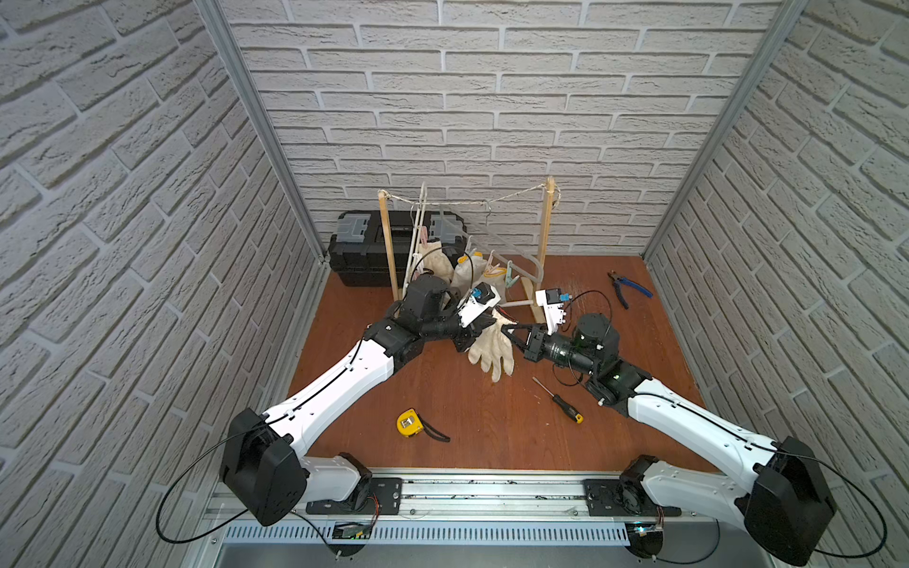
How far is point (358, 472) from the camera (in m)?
0.644
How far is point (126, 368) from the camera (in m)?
0.552
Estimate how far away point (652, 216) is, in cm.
114.2
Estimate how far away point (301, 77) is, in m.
0.829
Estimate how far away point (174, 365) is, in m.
0.644
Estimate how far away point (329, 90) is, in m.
0.846
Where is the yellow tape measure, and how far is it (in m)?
(409, 422), 0.832 m
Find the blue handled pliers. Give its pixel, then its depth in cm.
(618, 281), 114.7 cm
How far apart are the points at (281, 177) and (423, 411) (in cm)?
77.5
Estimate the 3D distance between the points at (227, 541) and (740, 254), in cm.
132.5
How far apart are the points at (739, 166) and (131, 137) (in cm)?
125.1
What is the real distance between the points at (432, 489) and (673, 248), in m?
1.017
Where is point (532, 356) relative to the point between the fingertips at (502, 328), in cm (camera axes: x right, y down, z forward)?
4.9, 4.3, -8.3
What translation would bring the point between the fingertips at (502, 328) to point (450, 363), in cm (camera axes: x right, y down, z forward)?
-12.2, 12.5, 22.3
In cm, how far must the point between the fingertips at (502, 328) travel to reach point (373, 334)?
29.2
